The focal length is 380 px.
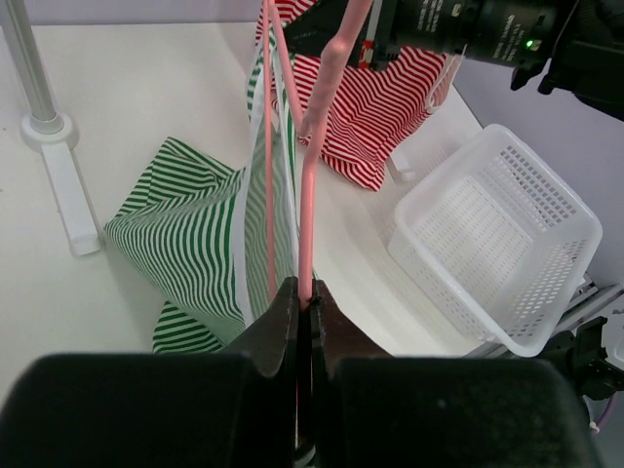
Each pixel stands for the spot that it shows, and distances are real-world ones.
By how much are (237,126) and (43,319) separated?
37.4 cm

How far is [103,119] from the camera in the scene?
535 mm

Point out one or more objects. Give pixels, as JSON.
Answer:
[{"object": "striped cloth", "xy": [185, 234]}]

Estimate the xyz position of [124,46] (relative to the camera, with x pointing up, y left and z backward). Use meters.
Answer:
(0.306, 0.302, -0.601)

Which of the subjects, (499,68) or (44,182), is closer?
(44,182)

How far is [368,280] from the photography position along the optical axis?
0.565 metres

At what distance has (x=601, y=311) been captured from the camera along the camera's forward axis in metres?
0.701

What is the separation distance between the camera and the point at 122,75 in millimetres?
576

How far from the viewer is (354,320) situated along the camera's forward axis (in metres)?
0.098

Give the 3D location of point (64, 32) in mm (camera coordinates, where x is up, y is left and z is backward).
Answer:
(313, 380, -575)

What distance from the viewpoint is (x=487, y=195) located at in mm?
724

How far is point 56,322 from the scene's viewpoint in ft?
1.350

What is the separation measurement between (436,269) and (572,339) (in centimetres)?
31.8

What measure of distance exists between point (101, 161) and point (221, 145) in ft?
0.546

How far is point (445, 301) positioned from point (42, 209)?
0.543 metres

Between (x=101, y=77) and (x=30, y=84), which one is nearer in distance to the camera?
(x=30, y=84)

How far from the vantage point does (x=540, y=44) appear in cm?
25.6

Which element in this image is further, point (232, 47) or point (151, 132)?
point (232, 47)
